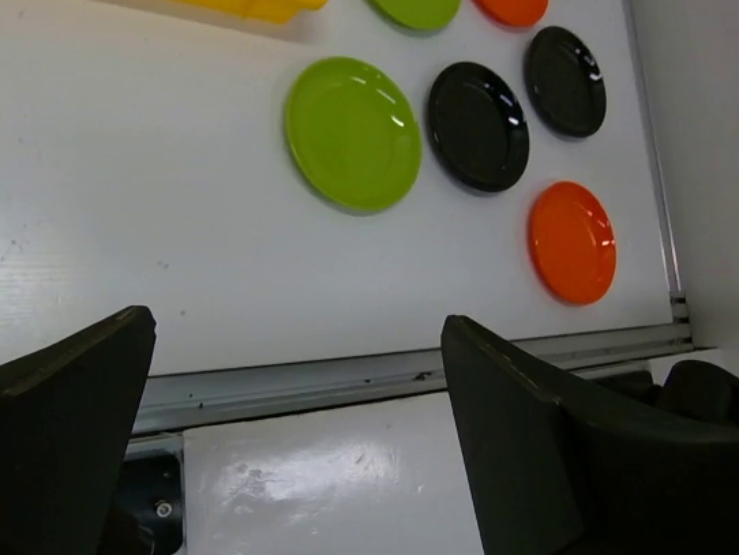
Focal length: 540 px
> distance gripper fingertips→the green plate @ (351, 126)? Measure in mm. Answer in a sentence.
The fingertips are 396 mm from the green plate @ (351, 126).
